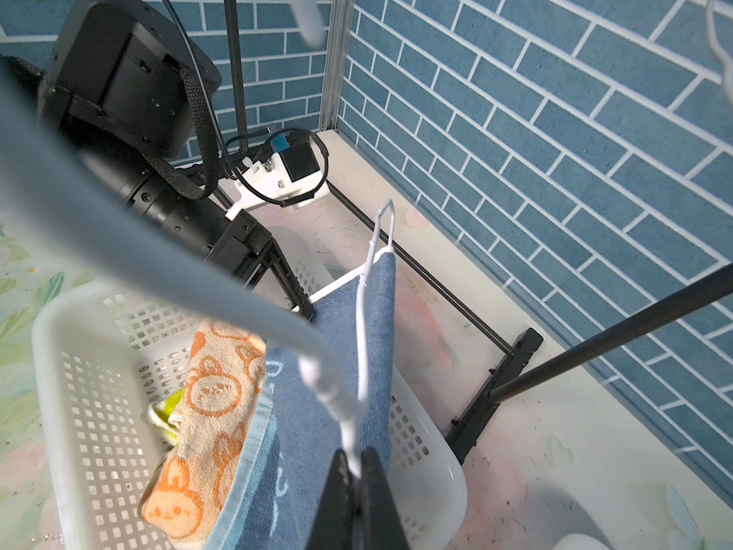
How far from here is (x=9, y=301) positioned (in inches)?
13.90

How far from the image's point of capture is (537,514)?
0.373 meters

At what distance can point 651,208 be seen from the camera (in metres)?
0.419

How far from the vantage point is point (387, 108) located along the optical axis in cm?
65.9

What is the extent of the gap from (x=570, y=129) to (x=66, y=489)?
2.108 ft

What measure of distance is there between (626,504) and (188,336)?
1.964 ft

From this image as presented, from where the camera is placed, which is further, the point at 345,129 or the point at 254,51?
the point at 345,129

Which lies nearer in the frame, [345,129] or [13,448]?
[13,448]

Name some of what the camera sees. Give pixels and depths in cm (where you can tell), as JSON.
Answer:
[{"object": "white wire hanger", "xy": [361, 333]}, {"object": "white perforated basket", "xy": [48, 381], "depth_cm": 23.5}, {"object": "yellow-green towel", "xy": [165, 412], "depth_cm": 31.3}, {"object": "orange-cream bunny towel", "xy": [215, 395], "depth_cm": 27.2}]

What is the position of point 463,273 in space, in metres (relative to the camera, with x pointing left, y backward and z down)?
(-0.178, -0.582, -0.001)

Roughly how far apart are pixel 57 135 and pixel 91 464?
22.4 centimetres

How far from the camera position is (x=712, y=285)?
0.225m

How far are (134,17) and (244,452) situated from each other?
29.2 cm

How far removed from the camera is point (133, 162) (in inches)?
7.11

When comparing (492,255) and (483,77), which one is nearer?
(483,77)

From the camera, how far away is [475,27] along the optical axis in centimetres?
48.7

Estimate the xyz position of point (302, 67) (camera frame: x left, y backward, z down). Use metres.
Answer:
(0.137, -0.658, -0.408)

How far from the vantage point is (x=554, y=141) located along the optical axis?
46.8 centimetres
